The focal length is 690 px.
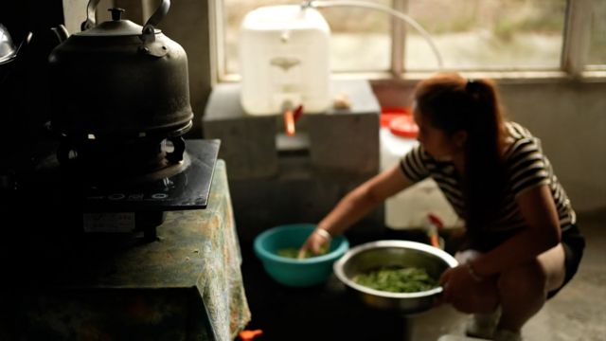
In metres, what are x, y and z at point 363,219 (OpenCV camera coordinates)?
(0.30, 0.24, 3.39)

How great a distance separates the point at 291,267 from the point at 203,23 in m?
1.37

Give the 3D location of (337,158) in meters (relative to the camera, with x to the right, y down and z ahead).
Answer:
(0.17, -0.06, 3.29)

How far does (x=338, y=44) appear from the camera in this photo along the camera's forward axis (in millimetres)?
5449

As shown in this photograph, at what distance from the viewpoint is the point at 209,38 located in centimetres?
346

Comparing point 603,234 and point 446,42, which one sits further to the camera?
point 446,42

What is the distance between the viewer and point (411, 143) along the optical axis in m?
3.32

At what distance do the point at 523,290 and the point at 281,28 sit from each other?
1.60 metres

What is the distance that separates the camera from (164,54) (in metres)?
1.62

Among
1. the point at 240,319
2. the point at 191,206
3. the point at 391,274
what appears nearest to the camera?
the point at 191,206

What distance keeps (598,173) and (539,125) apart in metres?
0.45

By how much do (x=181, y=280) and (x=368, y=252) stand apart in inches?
56.2

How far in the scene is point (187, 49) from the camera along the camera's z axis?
137 inches

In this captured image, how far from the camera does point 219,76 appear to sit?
3684 mm

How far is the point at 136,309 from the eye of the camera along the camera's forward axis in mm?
1487

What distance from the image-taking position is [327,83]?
3.29m

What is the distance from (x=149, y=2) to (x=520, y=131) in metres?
1.70

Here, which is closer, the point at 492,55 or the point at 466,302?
the point at 466,302

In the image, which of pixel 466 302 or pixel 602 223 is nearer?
pixel 466 302

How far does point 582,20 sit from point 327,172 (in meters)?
1.59

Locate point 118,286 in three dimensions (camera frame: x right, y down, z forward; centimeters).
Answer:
(-40, 25, 149)

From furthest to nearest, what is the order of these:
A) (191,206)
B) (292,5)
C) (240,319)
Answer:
(292,5) > (240,319) > (191,206)

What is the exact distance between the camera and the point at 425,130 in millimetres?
2311
